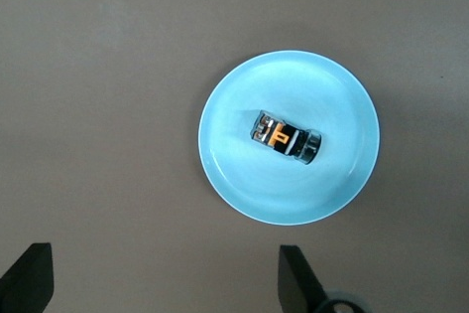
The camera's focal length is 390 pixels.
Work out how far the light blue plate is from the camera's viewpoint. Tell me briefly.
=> 405 mm from the camera.
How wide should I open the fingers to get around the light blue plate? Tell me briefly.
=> Maybe 185 mm.
